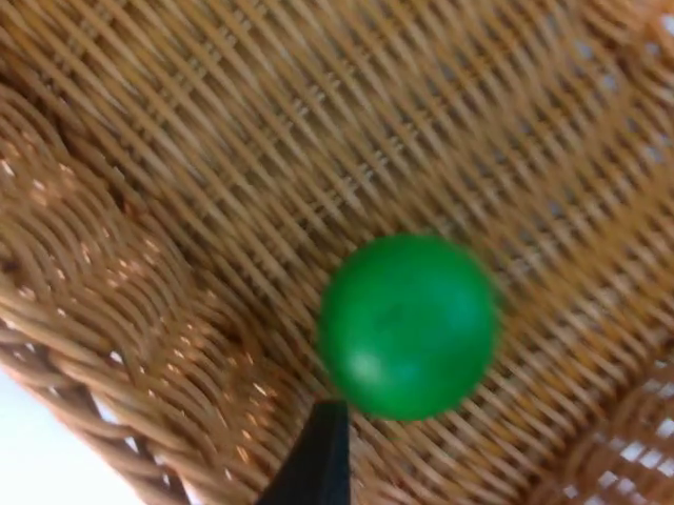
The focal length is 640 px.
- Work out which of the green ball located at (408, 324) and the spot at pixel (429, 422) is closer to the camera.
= green ball located at (408, 324)
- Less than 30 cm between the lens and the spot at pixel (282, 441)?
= yep
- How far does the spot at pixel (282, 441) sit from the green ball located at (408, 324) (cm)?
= 4.5
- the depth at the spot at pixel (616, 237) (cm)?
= 18.5
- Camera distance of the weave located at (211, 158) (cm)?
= 17.0
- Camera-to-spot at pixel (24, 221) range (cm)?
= 14.2
